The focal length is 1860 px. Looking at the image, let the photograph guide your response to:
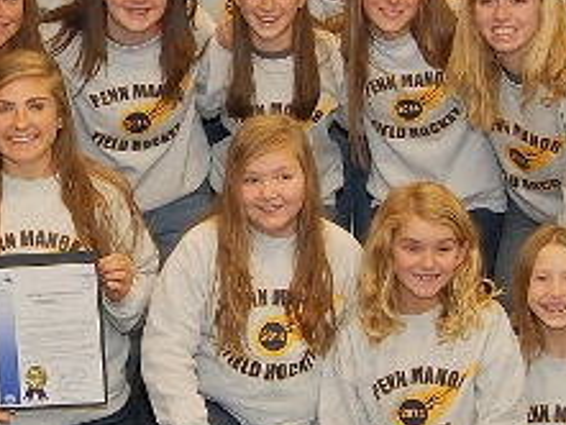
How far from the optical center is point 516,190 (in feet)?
17.6

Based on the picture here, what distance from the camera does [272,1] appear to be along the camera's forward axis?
5283mm

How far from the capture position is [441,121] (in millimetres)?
5356

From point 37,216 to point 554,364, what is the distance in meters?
1.35

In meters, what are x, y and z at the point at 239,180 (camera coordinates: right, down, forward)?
(-0.11, -0.08, 4.75)

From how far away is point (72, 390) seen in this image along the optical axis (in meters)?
4.67

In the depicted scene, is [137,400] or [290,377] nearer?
[290,377]

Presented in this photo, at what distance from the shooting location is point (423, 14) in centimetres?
534

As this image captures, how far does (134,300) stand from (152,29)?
95 centimetres

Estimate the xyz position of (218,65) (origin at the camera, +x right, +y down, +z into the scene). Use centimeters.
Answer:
(-19, -43, 545)

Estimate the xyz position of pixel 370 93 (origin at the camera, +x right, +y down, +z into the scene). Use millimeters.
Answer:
(247, -343, 5397)

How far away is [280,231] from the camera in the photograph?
4801mm

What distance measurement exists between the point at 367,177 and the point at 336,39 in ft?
1.37

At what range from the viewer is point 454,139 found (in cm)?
535

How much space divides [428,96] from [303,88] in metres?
0.35

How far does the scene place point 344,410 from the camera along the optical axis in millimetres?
4733

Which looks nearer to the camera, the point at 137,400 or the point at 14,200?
the point at 14,200

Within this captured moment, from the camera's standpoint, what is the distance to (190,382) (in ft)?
15.5

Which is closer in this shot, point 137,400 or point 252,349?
point 252,349

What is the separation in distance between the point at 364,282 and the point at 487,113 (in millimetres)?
746

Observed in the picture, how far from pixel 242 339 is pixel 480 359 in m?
0.60
